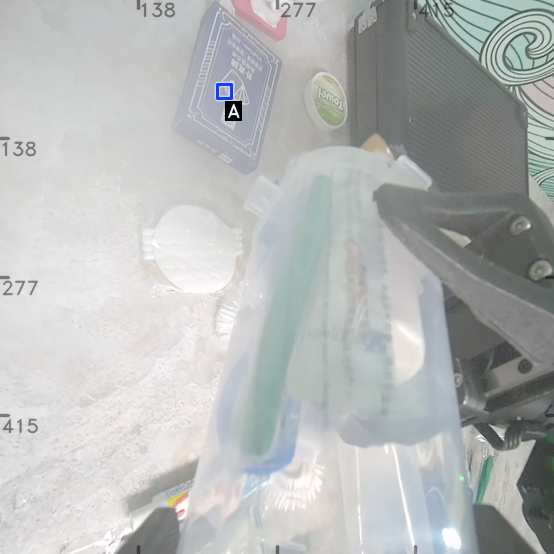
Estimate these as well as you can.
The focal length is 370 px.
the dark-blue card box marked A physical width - 6 centimetres
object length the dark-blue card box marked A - 9 centimetres
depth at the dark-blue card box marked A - 26 centimetres
